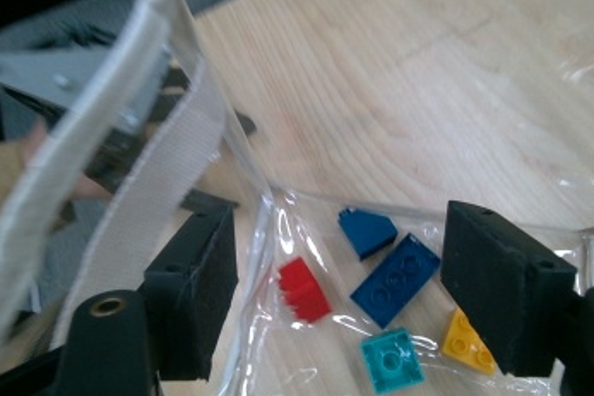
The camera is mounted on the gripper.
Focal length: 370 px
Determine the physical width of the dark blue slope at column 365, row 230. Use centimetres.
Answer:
3 cm
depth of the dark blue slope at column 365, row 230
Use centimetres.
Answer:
25 cm
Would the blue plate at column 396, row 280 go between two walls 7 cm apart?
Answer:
yes
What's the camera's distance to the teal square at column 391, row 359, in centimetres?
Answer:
23 cm
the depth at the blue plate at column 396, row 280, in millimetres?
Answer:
260 mm
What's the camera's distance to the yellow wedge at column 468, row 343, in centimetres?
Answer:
23 cm
